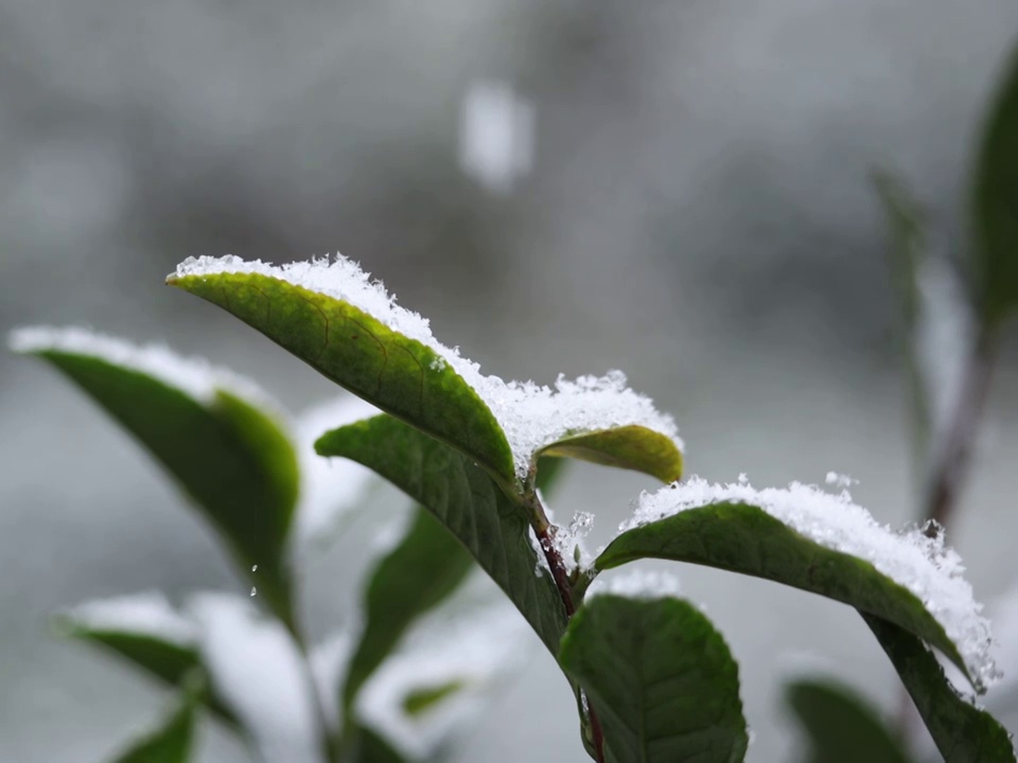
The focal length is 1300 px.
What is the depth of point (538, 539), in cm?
17.1
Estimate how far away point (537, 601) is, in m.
0.171
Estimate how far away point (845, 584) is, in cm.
15.6
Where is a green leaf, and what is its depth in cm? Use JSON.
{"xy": [776, 563], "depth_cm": 16.0}
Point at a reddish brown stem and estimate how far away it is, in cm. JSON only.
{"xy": [566, 598], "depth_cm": 16.8}
